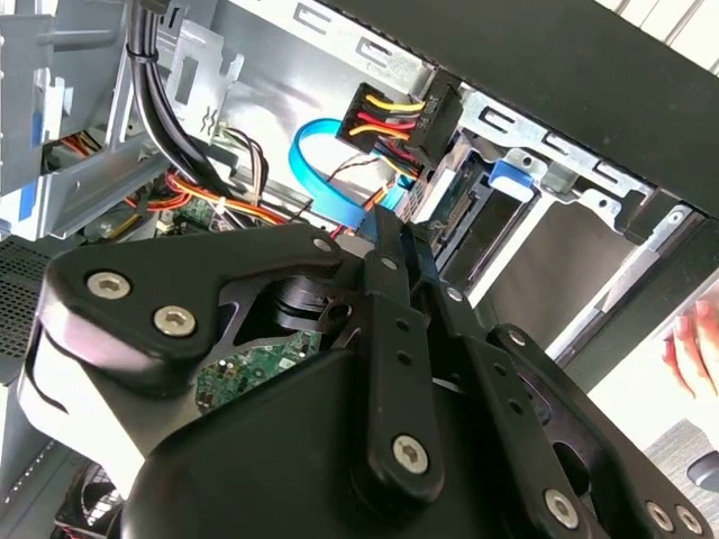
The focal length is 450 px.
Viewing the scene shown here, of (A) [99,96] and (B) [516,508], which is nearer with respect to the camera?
(B) [516,508]

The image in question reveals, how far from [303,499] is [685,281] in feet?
0.574

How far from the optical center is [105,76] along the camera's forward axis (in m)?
0.275

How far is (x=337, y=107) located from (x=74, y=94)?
16.1 cm

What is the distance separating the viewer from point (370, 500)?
0.206 feet

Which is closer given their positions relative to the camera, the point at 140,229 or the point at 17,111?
the point at 17,111

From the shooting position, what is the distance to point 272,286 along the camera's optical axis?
0.107 m

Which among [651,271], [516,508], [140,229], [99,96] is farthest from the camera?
[140,229]

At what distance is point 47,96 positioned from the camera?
0.154 meters

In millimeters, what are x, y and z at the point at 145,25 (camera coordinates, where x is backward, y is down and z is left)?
(-169, -93, 82)

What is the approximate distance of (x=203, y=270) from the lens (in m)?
0.085

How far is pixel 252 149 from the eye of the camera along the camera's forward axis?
27.9 cm

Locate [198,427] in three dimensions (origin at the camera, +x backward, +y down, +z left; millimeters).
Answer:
(-63, 23, 23)

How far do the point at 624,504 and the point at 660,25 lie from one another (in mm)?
304

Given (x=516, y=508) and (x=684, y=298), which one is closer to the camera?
(x=516, y=508)

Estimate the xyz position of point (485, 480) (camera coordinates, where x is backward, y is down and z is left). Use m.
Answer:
(-0.076, 0.037, -0.022)

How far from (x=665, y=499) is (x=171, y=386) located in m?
0.094

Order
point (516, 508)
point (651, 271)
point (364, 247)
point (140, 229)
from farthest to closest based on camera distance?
point (140, 229) > point (651, 271) > point (364, 247) > point (516, 508)

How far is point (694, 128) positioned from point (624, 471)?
0.385ft

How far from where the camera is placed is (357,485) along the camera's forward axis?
0.210 ft

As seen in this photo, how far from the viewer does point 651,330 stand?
18.1 centimetres

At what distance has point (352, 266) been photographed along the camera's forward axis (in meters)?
0.120

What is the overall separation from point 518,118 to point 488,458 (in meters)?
0.115
